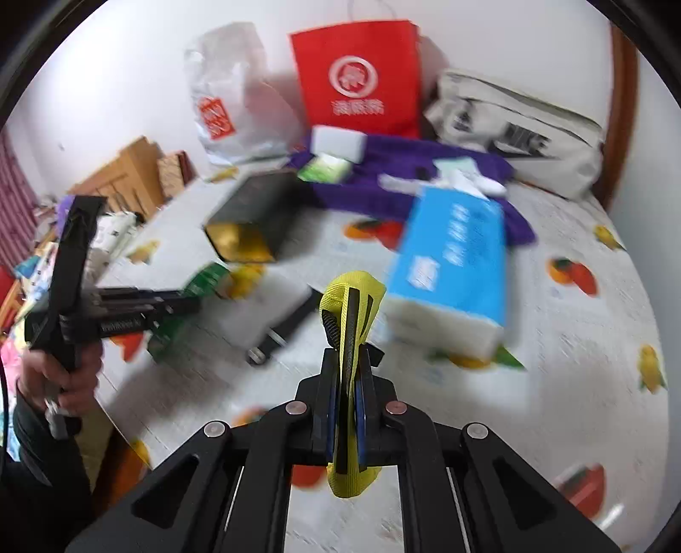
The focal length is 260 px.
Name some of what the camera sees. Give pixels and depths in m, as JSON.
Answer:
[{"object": "tin", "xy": [251, 217], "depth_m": 0.246}]

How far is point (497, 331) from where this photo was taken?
0.15 m

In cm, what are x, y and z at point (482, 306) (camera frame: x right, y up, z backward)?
(9.0, -1.1, -15.8)

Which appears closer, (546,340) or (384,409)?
(384,409)

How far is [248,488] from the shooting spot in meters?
0.04

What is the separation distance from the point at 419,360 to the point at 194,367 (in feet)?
0.67

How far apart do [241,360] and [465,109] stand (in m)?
0.50

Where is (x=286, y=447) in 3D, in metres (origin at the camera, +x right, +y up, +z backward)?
(-0.017, -0.044, -0.062)

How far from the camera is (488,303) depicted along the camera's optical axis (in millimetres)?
158

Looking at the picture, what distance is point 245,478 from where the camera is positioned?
4.7 cm

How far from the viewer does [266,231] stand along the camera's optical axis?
0.26 m

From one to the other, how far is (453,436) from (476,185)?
0.31m

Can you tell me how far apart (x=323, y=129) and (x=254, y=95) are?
175 mm

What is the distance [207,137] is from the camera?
0.46 metres

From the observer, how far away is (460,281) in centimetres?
17.0

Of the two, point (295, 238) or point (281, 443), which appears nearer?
point (281, 443)

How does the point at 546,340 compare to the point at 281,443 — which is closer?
the point at 281,443

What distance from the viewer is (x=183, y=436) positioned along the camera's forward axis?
16.7 centimetres
